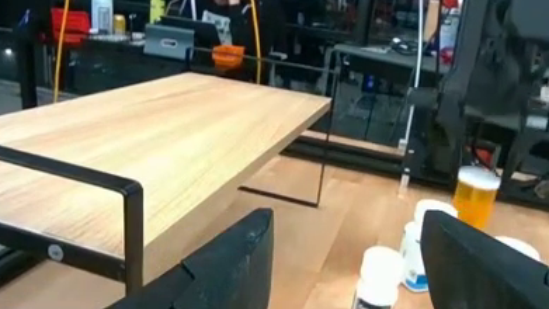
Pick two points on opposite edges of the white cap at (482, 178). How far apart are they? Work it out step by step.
Physical size ~ 4.3 cm
Opposite edges: (460, 172), (499, 184)
Apparent size = sqrt((499 - 460)**2 + (184 - 172)**2) = 41 px
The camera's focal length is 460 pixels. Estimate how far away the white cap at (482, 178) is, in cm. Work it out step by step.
Depth = focal length * physical size / apparent size = 460 * 4.3 / 41 = 48.2 cm
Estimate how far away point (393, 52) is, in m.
1.259
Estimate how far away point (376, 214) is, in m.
0.600
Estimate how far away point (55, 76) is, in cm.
231.5
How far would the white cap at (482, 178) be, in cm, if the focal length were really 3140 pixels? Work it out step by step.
Depth = focal length * physical size / apparent size = 3140 * 4.3 / 41 = 329.3 cm
